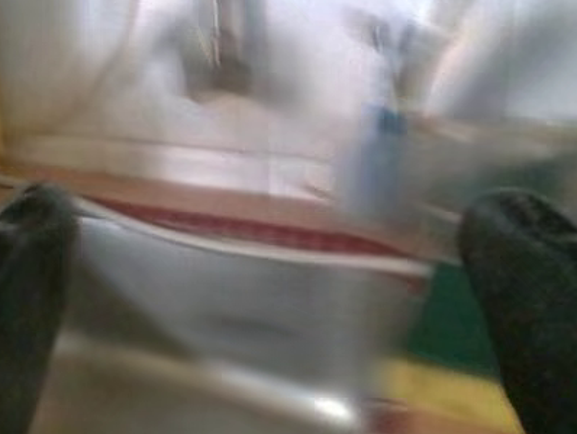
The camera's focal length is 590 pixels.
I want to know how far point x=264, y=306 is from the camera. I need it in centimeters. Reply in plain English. From where the picture was taken, point x=264, y=306 is about 48.2 cm away.
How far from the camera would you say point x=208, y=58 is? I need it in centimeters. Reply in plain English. In this image, the depth of point x=208, y=58 is roughly 45.1 cm.
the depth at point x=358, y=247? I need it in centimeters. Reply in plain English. From the viewpoint of this photo, point x=358, y=247 is 44.2 cm away.
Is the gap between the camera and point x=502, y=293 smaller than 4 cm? No.
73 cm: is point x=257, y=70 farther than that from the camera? No.
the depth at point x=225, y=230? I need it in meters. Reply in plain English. The camera is separated from point x=225, y=230 by 0.481 m.
